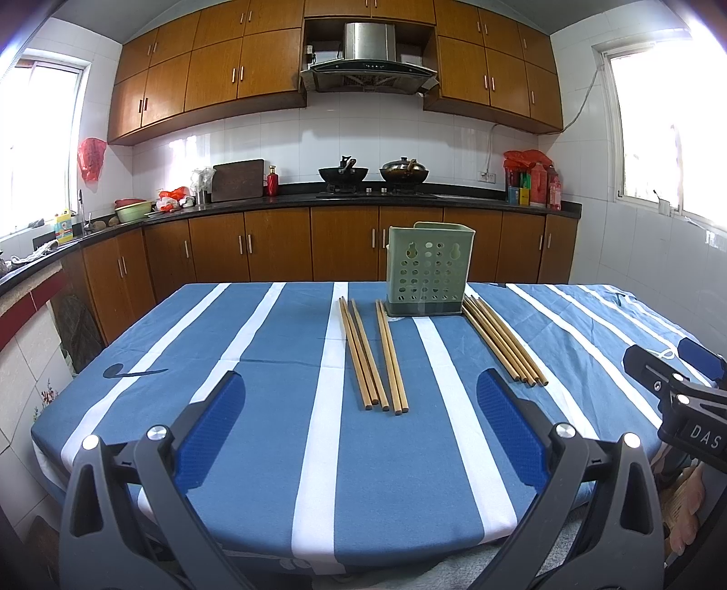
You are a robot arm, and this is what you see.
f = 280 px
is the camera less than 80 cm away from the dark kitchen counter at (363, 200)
no
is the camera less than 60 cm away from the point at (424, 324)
yes
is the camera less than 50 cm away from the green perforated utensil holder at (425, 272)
yes
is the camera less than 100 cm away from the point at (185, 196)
no
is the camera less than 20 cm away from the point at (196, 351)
no
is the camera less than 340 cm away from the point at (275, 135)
yes
